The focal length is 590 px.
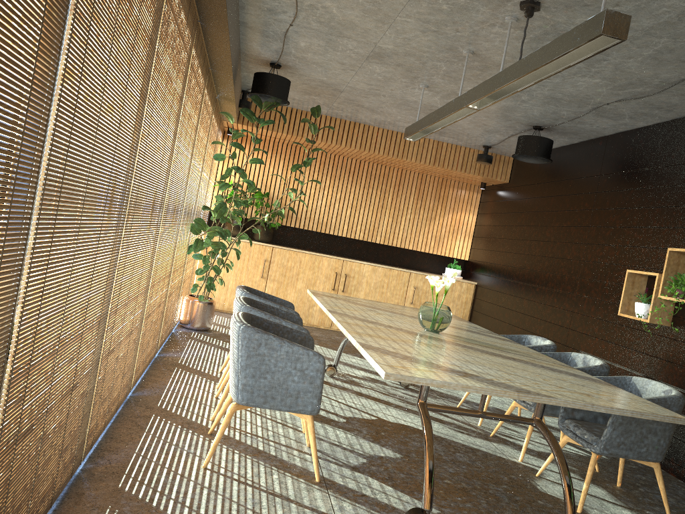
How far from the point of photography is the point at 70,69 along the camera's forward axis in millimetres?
1984

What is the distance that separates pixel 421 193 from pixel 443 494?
7.62 metres

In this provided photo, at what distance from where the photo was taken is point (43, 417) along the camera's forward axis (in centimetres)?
243

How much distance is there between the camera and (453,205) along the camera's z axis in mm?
11164

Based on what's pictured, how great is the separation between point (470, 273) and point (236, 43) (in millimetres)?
6608

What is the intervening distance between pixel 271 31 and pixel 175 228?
7.22ft

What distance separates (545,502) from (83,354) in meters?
3.25

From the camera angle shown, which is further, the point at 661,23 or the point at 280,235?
the point at 280,235

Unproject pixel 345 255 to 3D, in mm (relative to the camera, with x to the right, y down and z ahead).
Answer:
(56, -19, 11094)

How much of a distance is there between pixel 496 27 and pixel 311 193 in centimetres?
621

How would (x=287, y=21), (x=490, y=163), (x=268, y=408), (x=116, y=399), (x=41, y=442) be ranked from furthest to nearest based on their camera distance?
(x=490, y=163)
(x=287, y=21)
(x=116, y=399)
(x=268, y=408)
(x=41, y=442)

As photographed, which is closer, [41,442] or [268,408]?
[41,442]

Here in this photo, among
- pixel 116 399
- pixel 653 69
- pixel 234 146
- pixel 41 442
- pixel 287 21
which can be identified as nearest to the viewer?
pixel 41 442

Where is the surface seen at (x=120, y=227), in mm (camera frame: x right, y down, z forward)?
(-1257, -164, 3352)

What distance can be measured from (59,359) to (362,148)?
7.65 m

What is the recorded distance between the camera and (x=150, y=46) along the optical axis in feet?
10.3

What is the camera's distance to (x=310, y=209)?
35.2ft

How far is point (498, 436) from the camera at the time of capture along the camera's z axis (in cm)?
568

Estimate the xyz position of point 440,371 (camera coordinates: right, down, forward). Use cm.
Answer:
(56, 65, 337)

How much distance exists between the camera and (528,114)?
23.7ft

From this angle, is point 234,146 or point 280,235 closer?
point 234,146

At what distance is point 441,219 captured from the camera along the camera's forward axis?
11143 millimetres

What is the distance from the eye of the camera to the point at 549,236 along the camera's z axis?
845 cm
